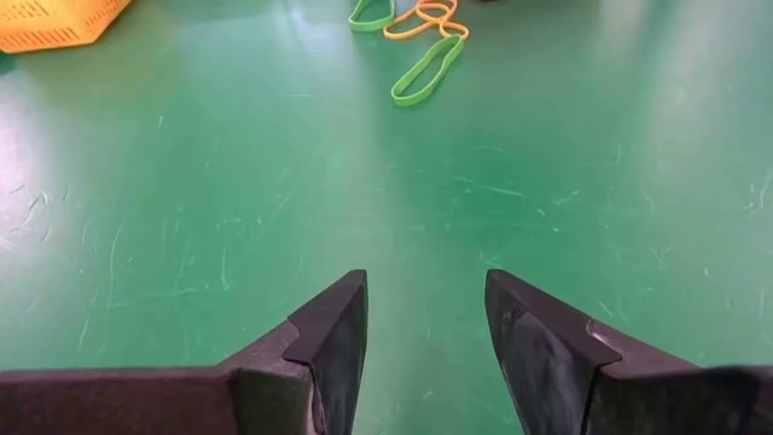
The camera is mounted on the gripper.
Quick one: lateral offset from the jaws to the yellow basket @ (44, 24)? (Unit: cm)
31.5cm to the left
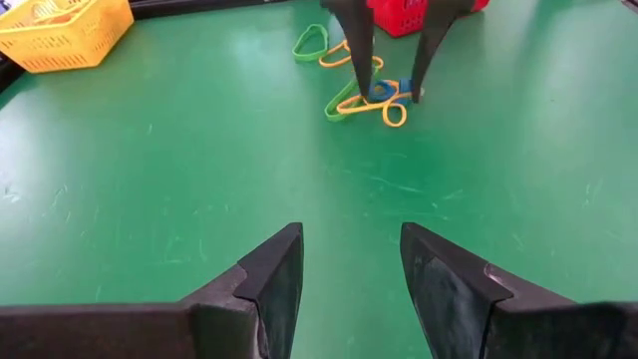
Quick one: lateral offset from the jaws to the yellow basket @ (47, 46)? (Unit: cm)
32.3cm to the left
